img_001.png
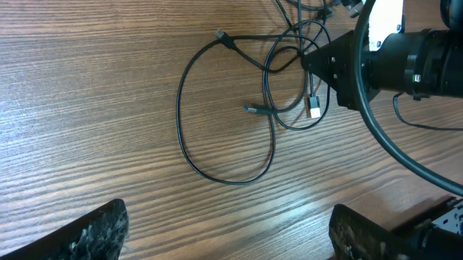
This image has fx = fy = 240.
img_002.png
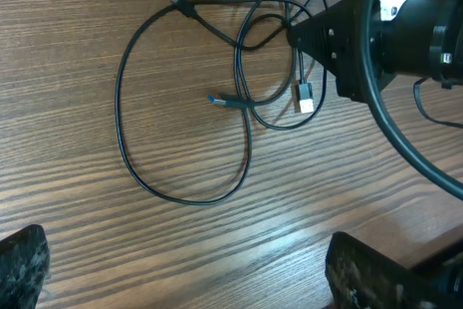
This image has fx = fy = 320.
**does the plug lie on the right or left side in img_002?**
right

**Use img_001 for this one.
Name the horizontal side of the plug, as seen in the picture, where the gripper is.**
left

